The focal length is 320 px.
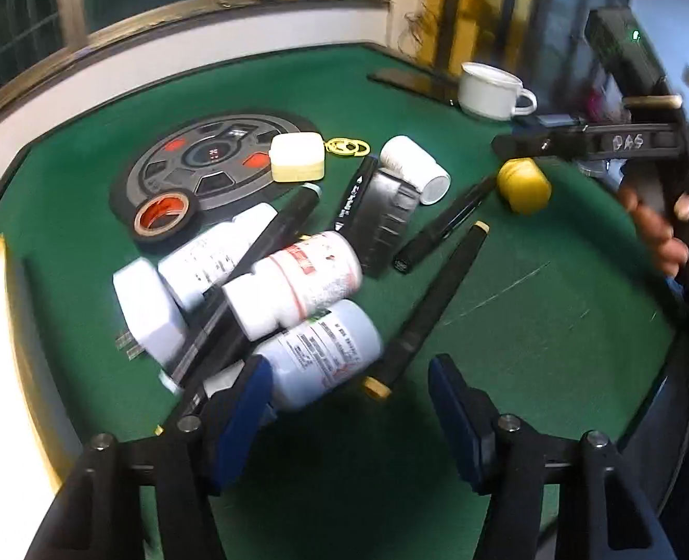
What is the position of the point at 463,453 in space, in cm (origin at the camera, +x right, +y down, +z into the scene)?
(3.2, 4.7, 7.3)

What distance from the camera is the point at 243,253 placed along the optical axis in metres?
0.186

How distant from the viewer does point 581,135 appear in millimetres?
131

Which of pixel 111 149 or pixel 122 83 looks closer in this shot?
pixel 111 149

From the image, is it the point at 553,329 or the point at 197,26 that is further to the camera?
the point at 197,26

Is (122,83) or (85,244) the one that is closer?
(85,244)

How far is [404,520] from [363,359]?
8.1 cm

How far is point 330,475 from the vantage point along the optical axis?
5.10 inches

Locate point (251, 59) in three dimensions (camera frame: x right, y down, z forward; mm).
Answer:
(-199, -467, 546)

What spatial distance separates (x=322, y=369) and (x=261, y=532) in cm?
8.5

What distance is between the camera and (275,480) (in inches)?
5.00

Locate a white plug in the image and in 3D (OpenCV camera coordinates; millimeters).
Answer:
(144, 309), at (-99, 15, 136)

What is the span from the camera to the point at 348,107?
1.207ft

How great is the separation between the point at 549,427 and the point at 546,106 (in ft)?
10.164

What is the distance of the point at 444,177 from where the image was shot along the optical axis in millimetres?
233

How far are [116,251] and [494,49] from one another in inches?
68.03

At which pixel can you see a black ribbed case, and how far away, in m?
(384, 226), 0.169 m

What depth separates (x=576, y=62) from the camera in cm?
187.3

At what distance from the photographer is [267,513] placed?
0.116 meters

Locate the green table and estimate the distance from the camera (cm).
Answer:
(547, 330), 17.9 cm
